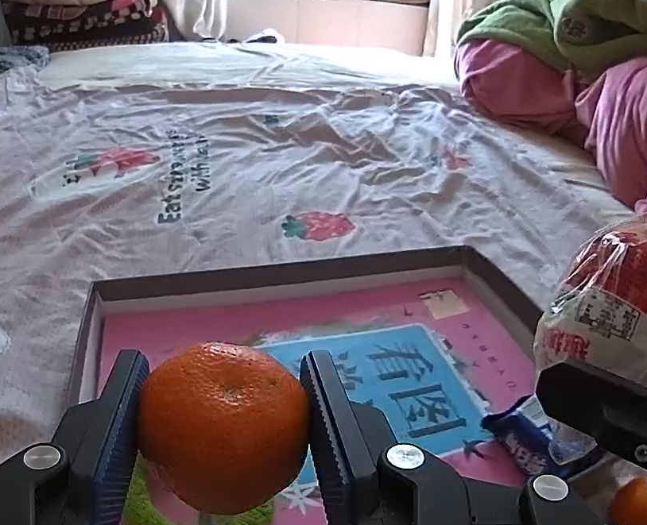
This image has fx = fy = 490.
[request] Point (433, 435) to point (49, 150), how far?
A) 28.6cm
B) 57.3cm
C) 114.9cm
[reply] B
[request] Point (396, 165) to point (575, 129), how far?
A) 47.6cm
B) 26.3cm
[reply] A
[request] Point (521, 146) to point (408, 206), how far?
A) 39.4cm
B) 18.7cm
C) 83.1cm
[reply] A
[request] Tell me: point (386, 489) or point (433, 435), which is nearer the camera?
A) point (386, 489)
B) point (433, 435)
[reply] A
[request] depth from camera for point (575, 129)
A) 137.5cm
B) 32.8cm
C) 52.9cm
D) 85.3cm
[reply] D
